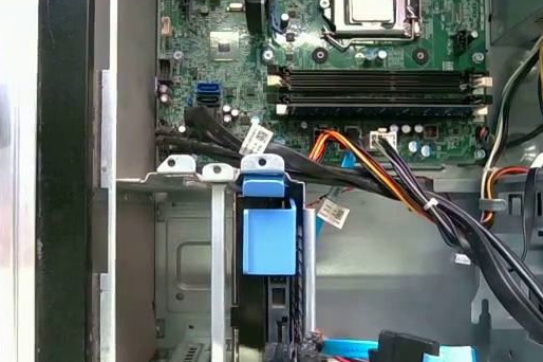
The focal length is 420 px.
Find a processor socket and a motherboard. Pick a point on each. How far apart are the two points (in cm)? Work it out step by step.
Processor socket: at (364, 5), depth ≈ 30.6 cm
Motherboard: at (301, 37), depth ≈ 30.9 cm
Difference in the image plane ≈ 5.2 cm
Depth difference = 30.9 - 30.6 = 0.3 cm
Total distance = √(difference in the image plane² + depth difference²) = √(5.2² + 0.3²) = 5.2 cm
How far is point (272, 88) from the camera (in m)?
0.30
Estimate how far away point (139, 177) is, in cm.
25.8
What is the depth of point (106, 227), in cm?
15.4
